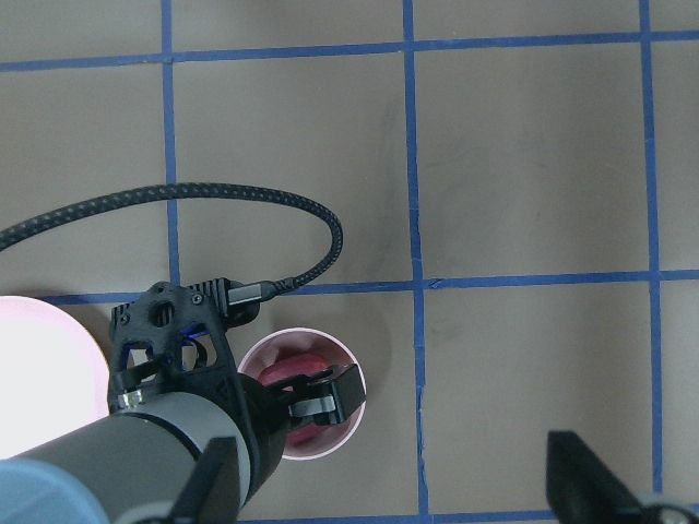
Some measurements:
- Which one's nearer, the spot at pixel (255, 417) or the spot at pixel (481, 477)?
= spot at pixel (255, 417)
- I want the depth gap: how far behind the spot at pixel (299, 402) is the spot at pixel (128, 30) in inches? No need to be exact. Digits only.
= 7
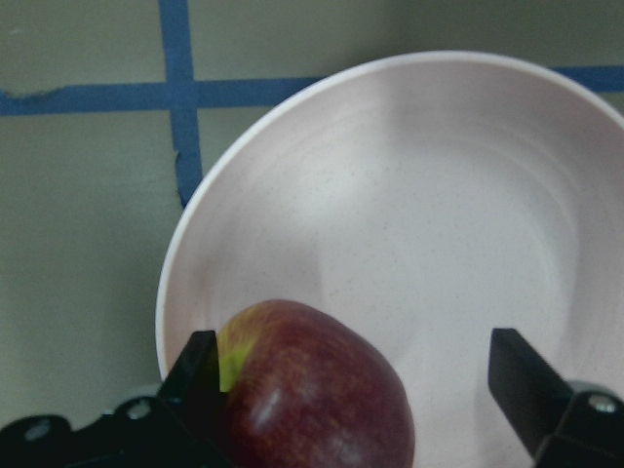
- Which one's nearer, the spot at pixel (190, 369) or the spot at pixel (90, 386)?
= spot at pixel (190, 369)
